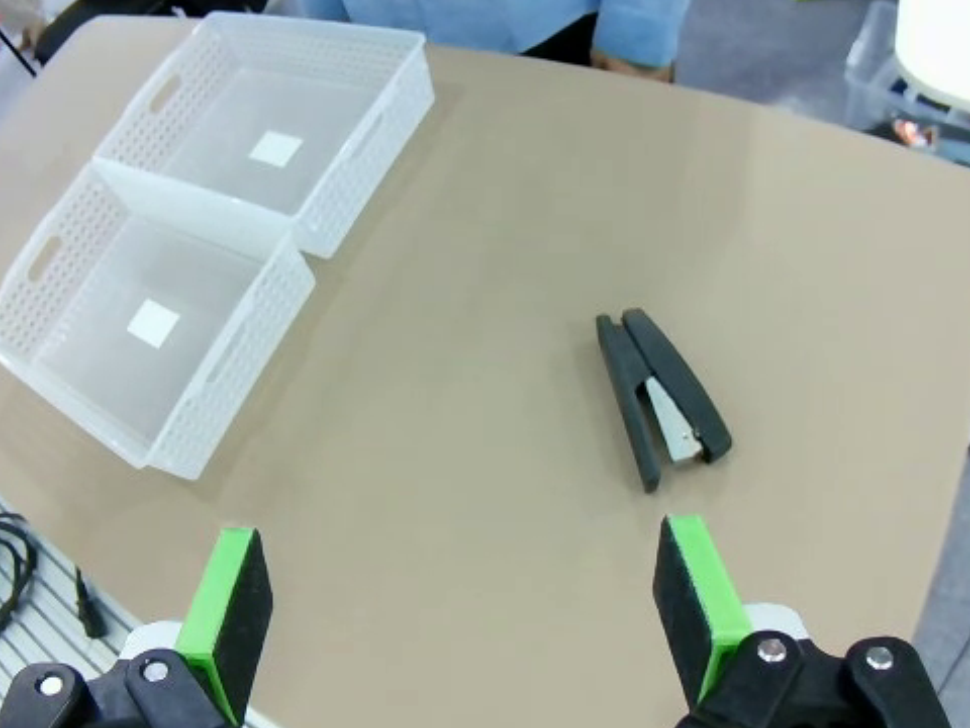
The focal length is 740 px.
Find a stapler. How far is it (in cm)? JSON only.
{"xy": [645, 367], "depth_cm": 46.8}
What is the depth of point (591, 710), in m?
0.401
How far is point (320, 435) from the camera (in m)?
0.539
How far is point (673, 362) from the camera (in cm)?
46.2
